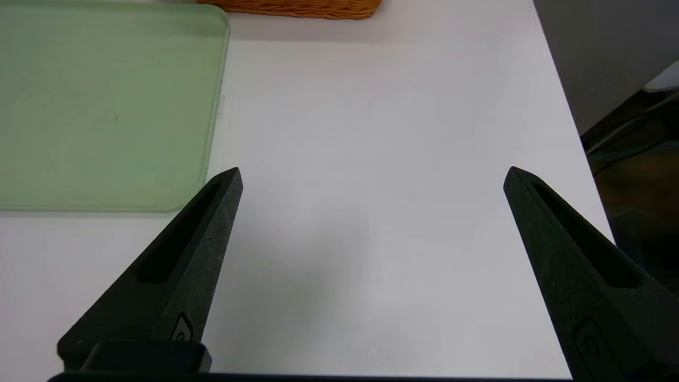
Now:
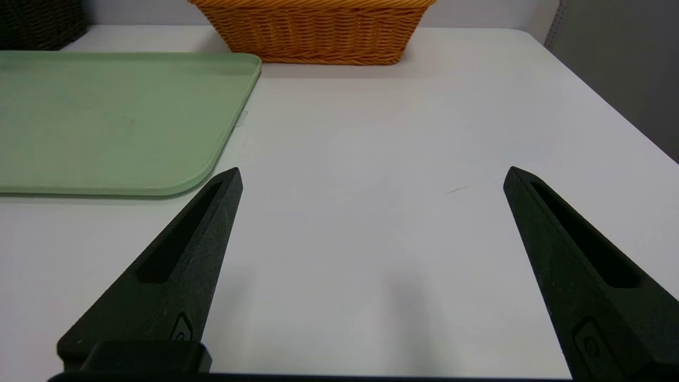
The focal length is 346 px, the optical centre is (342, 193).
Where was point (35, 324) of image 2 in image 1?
hidden
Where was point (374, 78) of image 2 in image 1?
[348, 41]
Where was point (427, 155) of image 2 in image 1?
[389, 155]
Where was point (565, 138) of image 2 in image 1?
[510, 132]
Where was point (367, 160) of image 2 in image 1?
[338, 161]
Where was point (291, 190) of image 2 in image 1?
[275, 198]
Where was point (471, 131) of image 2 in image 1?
[431, 122]
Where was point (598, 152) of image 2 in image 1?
[532, 149]
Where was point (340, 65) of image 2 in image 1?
[313, 18]
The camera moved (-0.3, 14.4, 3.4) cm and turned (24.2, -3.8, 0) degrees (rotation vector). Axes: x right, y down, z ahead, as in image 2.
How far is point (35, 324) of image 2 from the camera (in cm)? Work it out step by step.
Same point in image 1: hidden, so can't triangulate
Depth ≈ 19.0 cm
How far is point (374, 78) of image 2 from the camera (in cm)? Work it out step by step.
Same point in image 1: (348, 41)
Lens distortion: small
Corrected for the turn = (348, 41) rotated by (-24.2, 3.8, 0) degrees = (370, 196)
Parallax in y = 196 - 78 = 118 px
Pixels from centre = 196 - 193 = 3 px
Depth = (focal length · move down - pixels from centre · move ahead) / parallax = (346 · 14.4 - 3 · 3.4) / 118 = (4982.4 - 10.2) / 118 = 4972.2 / 118 = 42.1 cm
